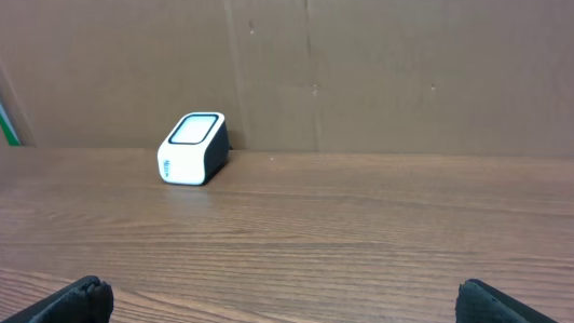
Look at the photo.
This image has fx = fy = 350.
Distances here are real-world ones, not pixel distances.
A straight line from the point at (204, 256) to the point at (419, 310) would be 0.241 m long.
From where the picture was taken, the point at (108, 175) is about 0.666 m away.
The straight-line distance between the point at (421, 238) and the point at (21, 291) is 0.458 m.
